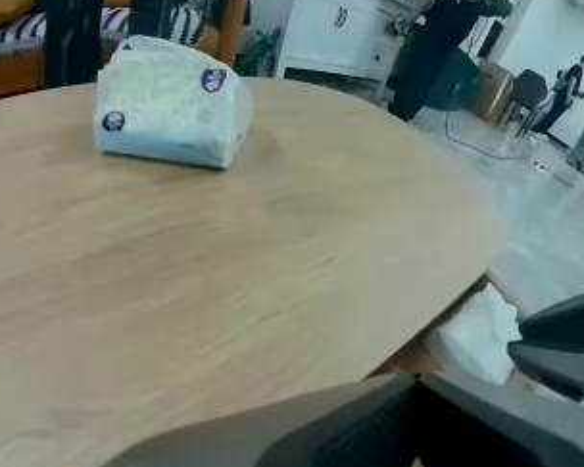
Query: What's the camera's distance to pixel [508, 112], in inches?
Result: 109.2 inches
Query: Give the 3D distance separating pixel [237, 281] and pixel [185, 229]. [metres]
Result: 0.061 metres
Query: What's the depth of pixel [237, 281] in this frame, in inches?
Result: 8.0 inches
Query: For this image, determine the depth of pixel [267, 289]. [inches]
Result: 8.0 inches
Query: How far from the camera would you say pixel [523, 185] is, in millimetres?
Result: 1619 millimetres
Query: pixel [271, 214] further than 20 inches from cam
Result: nope
